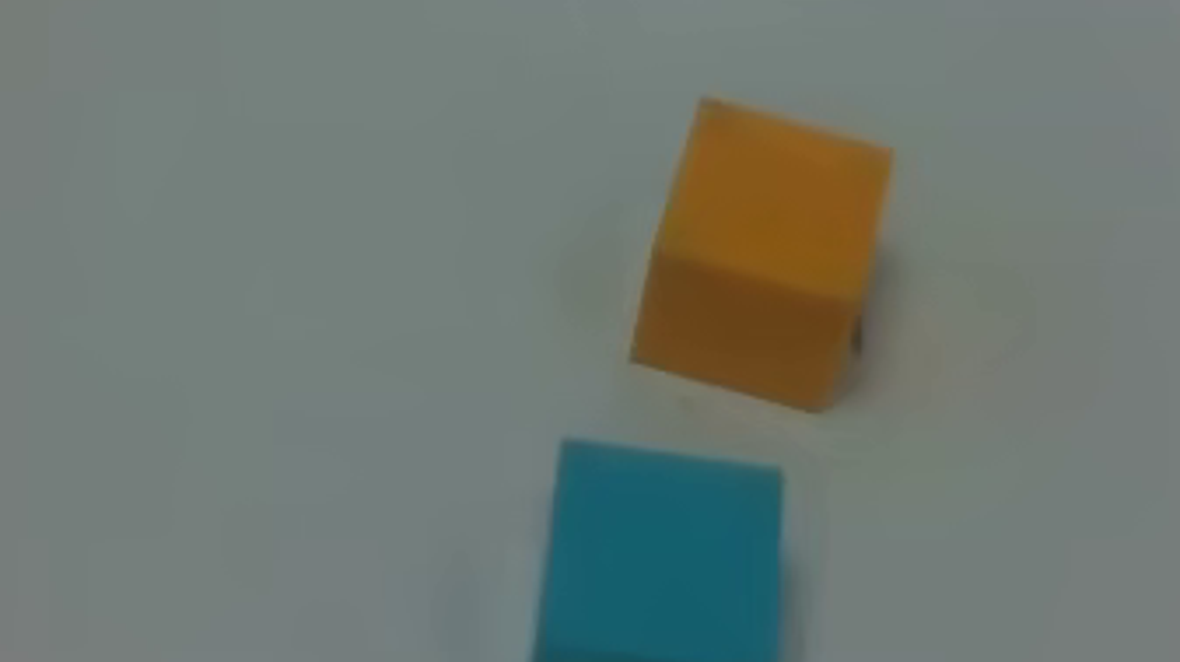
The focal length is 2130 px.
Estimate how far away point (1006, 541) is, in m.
0.41
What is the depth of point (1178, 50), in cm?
49.5
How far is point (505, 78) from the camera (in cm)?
47.3
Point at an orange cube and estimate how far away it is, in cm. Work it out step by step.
Pixel: (765, 243)
Edges: (729, 388), (802, 128)
Size in the image = sqrt((802 - 729)^2 + (388 - 128)^2) = 270 px
Real size ≈ 5.3 cm
Distance = focal length * real size / size in the image = 2130 * 5.3 / 270 = 41.8 cm
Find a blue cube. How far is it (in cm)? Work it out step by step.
Pixel: (663, 572)
Edges: (547, 574), (783, 607)
Size in the image = sqrt((783 - 547)^2 + (607 - 574)^2) = 238 px
Real size ≈ 4.0 cm
Distance = focal length * real size / size in the image = 2130 * 4.0 / 238 = 35.8 cm
